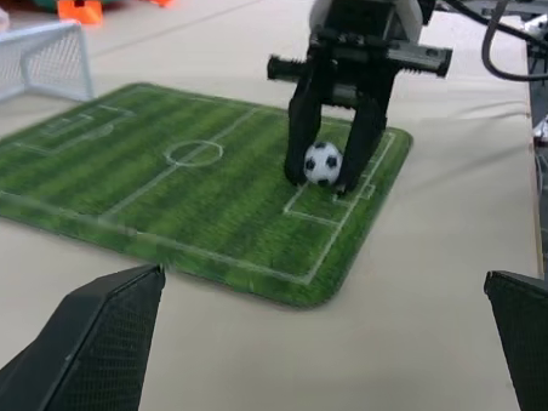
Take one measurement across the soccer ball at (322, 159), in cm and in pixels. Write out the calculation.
Real span ≈ 2.3 cm
Opposite edges: (318, 185), (326, 143)
Span in pixels = √((326 − 318)² + (185 − 143)²) = 43 px
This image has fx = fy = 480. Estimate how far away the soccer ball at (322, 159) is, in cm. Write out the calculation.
Distance from the camera = focal length × real span / span in pixels = 480 × 2.3 / 43 = 25.7 cm
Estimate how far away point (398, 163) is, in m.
0.286
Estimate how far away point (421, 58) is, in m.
0.243
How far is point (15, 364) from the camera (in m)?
0.063
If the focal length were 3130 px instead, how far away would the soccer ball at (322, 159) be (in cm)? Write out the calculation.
Distance from the camera = focal length × real span / span in pixels = 3130 × 2.3 / 43 = 167.4 cm
